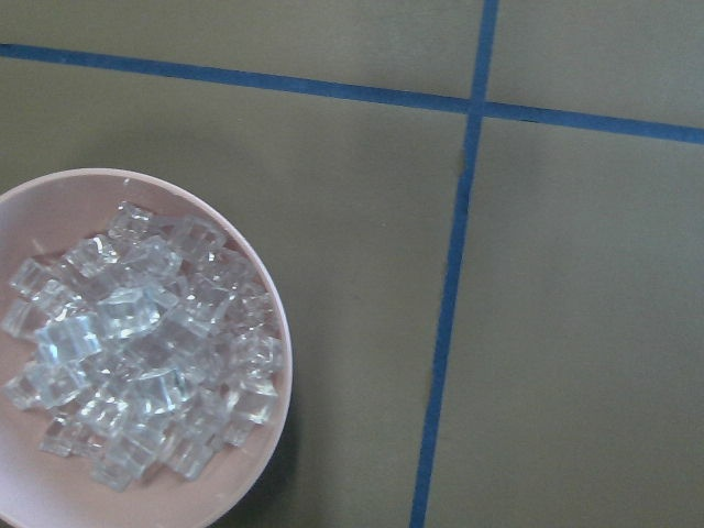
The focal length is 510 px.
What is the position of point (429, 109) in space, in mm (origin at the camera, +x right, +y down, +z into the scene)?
(52, -104, 346)

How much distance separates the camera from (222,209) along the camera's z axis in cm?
35.6

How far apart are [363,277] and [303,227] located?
0.180 ft

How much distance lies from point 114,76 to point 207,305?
0.184 metres

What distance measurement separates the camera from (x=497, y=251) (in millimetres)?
346

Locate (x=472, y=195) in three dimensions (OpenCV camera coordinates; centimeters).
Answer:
(8.1, -4.6, 34.6)

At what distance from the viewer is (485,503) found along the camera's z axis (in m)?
0.352

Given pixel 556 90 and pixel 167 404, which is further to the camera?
pixel 556 90

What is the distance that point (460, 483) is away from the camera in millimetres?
352

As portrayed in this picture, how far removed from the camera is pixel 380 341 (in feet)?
1.157

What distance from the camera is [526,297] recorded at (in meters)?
0.346

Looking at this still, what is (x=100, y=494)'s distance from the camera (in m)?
0.309

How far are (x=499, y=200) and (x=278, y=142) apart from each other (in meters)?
0.157

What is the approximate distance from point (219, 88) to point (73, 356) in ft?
0.649

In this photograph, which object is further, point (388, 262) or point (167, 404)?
point (388, 262)

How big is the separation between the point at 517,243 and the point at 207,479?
9.85 inches

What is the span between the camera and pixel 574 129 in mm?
341

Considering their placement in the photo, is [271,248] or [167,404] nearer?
[167,404]

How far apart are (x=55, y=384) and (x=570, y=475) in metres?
0.335

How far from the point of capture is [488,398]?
350 mm

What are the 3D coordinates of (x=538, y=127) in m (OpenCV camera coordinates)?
(0.125, -0.091, 0.342)
